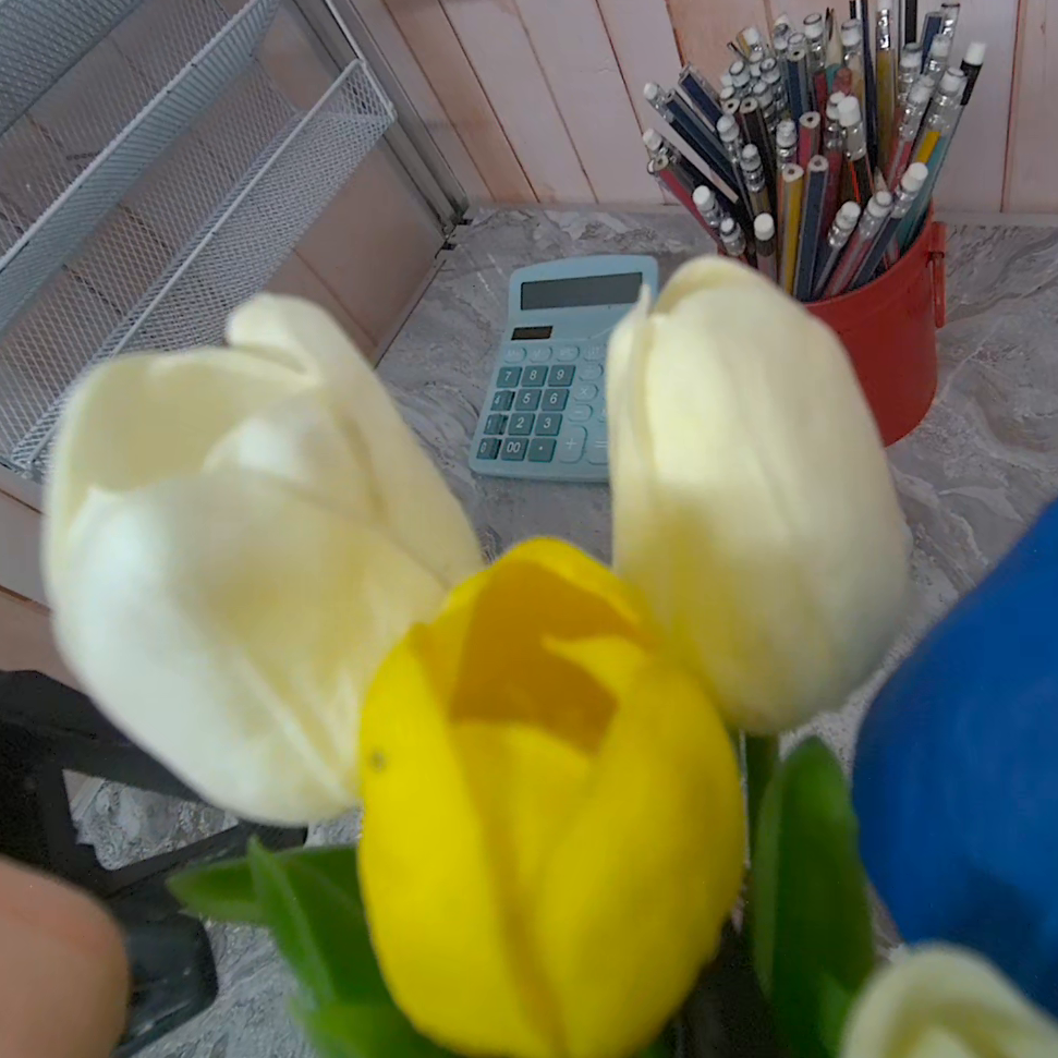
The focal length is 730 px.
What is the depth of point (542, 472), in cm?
47.3
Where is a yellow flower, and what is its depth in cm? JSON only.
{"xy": [512, 959], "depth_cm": 5.9}
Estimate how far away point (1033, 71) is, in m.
0.401
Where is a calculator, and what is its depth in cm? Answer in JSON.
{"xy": [542, 436], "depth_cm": 48.4}
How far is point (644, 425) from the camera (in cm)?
7.8
